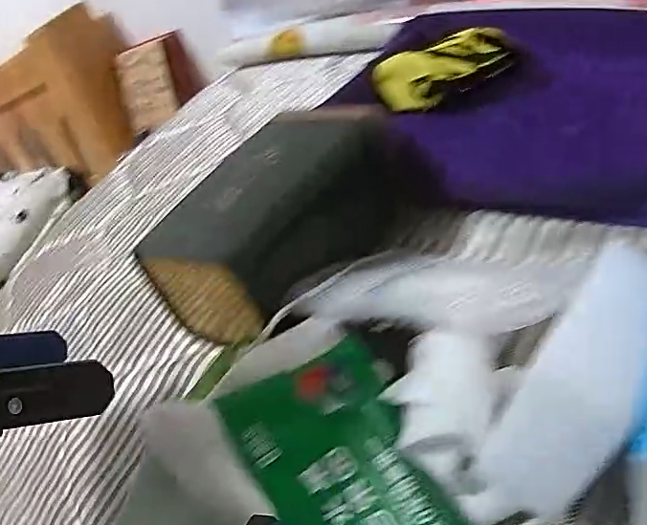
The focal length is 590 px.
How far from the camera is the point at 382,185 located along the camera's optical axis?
28.8 cm

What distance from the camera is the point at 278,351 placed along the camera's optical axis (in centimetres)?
21.4

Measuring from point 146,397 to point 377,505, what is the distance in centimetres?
16.4

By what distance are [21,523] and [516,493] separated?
0.851 feet

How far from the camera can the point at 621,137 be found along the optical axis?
0.955 ft

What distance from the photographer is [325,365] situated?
0.665 feet

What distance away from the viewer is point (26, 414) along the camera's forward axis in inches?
6.65

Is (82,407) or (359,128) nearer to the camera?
(82,407)

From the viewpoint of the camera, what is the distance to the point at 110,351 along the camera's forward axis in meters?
0.335

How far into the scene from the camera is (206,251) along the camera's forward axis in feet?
0.787

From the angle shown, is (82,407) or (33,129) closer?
(82,407)

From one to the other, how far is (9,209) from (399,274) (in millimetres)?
1313

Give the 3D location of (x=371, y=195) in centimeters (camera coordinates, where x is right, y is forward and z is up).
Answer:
(2.3, 28.4, 3.2)

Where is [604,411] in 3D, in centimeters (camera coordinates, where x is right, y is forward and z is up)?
(6.8, 12.8, -3.6)

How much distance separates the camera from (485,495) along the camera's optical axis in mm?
160

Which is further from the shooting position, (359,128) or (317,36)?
(317,36)

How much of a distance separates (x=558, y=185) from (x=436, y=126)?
12.6cm
